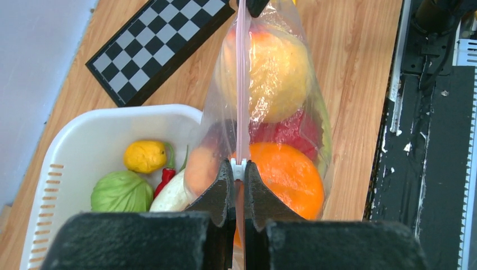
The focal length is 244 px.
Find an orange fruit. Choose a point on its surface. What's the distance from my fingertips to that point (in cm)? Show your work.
Where the fingertips would meet: pixel (240, 165), depth ≈ 14.9 cm
Orange fruit: pixel (287, 175), depth ≈ 16.5 cm
Ahead = object depth − fingertip depth = 16.5 − 14.9 = 1.6 cm
Right of the fingertips ≈ 3.1 cm
Down from the fingertips ≈ 0.8 cm
Total distance = √(ahead² + right² + down²) = √(1.6² + 3.1² + 0.8²) = 3.6 cm
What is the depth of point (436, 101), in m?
0.386
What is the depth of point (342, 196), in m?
0.391
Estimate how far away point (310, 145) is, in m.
0.185
